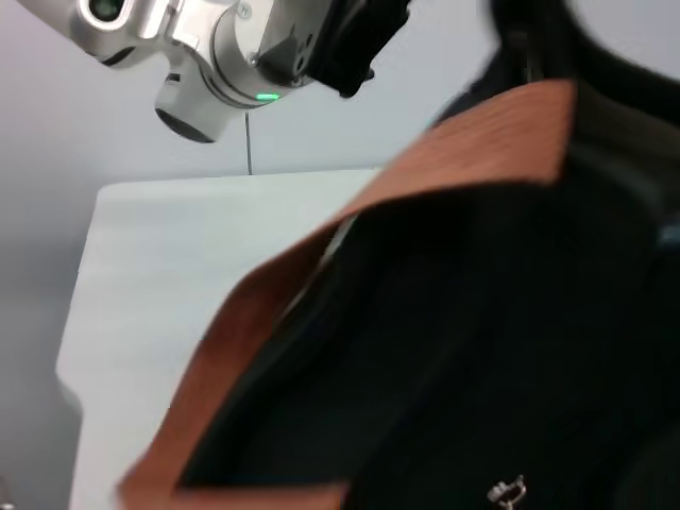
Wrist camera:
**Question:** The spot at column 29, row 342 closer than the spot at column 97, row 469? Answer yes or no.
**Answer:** no

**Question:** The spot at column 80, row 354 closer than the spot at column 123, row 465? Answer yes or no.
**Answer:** no

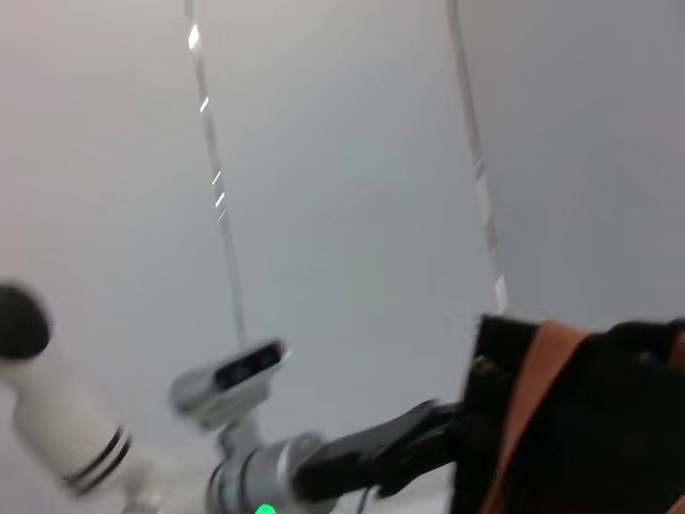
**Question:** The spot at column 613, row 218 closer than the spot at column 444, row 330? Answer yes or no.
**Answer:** yes

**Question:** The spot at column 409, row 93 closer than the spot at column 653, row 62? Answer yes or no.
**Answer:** no

